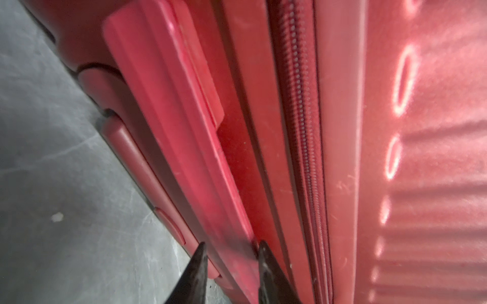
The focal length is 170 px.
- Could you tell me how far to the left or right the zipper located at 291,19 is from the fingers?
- 1.7 centimetres to the right, more or less.
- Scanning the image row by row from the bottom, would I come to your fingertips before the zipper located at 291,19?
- Yes.
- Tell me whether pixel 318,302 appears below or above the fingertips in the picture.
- In the picture, pixel 318,302 is below the fingertips.
